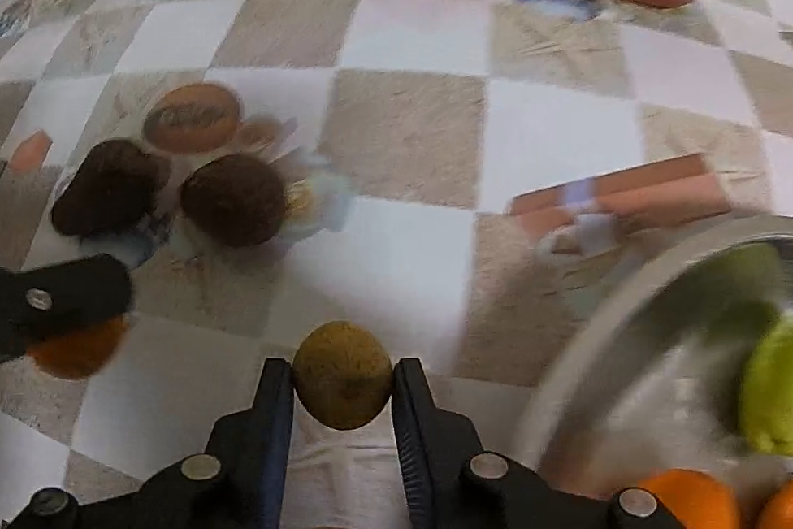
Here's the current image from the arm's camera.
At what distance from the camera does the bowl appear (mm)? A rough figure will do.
122 mm
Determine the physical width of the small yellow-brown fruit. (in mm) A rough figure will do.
26 mm
